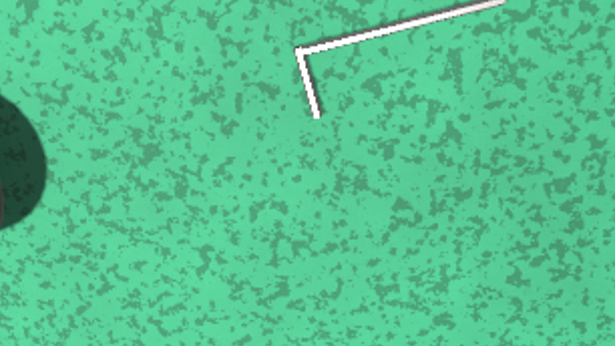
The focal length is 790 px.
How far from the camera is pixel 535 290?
12.76 inches

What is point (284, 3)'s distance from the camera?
0.926 ft

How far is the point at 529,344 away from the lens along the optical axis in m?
0.34

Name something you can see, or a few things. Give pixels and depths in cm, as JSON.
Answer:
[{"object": "hex key", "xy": [376, 33], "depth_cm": 28.1}]

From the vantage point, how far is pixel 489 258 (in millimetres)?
320

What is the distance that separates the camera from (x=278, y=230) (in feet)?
1.05

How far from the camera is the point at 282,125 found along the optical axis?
302mm

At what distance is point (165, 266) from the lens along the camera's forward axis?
13.05 inches
